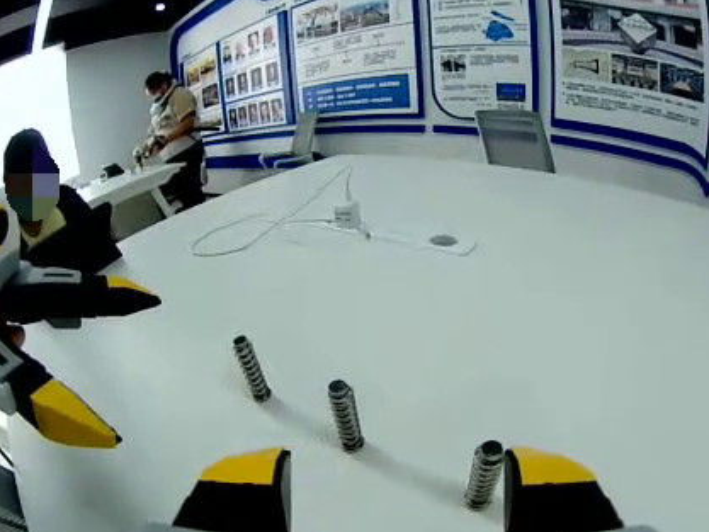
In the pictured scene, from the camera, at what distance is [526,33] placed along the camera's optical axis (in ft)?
5.090

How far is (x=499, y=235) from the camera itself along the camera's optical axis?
0.507m

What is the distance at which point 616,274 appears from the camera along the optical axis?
0.368 metres

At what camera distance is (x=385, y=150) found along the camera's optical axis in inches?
100.06

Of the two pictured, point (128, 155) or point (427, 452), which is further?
point (128, 155)

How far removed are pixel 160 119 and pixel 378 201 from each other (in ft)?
7.822

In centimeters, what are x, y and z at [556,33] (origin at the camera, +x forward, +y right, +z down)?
(144.0, 106.4, -133.1)

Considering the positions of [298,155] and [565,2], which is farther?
[298,155]

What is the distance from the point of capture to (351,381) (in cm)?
27.8

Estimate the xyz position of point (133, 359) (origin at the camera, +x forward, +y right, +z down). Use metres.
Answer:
(0.330, -0.246, 0.097)

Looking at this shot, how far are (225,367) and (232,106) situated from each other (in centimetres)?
375.2

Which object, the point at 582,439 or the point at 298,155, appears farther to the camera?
the point at 298,155

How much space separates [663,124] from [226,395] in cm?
220.6

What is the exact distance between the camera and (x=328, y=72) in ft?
8.236

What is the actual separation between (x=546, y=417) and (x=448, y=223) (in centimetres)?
39.6

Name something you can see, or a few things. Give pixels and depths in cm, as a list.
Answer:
- grey chair [516, 140]: 135.2 cm

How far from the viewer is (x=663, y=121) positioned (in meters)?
1.267

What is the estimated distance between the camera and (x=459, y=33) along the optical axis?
5.883 feet
